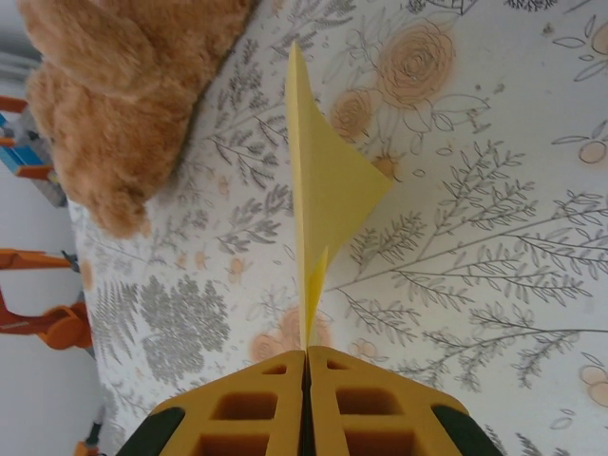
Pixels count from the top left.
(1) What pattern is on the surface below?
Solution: It has a pattern of flowers and leafy branches.
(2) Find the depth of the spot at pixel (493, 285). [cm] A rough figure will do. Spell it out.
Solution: Seventeen centimetres
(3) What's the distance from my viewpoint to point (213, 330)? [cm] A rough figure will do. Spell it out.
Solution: Thirty-one centimetres
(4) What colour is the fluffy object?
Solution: The fluffy object is brown.
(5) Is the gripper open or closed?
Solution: It looks closed.
